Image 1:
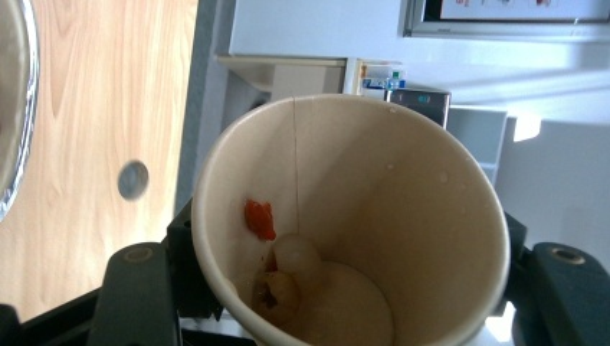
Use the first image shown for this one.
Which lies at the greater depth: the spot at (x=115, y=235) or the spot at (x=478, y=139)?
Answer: the spot at (x=478, y=139)
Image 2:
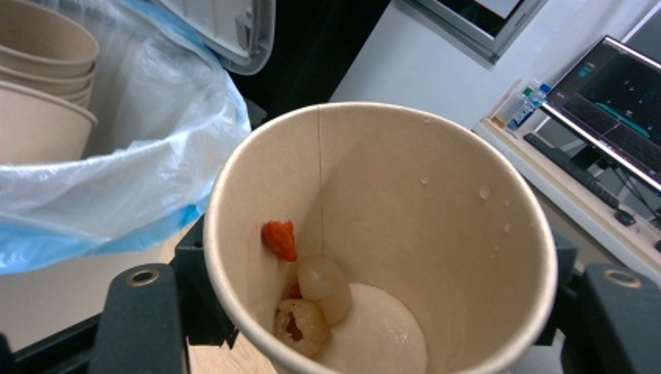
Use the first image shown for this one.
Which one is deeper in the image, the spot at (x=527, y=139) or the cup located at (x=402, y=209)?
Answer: the spot at (x=527, y=139)
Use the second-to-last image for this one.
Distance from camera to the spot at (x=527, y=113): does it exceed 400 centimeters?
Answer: Nope.
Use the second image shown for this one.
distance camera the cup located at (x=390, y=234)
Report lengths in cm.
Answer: Somewhere near 13 centimeters.
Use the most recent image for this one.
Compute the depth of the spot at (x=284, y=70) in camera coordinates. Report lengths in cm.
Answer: 157 centimeters.
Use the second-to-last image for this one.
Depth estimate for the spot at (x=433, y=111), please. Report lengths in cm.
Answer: It's roughly 175 centimeters from the lens.
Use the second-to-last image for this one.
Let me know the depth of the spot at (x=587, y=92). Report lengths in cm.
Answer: Close to 145 centimeters.
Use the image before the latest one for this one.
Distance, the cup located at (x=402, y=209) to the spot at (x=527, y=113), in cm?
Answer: Just about 230 centimeters.
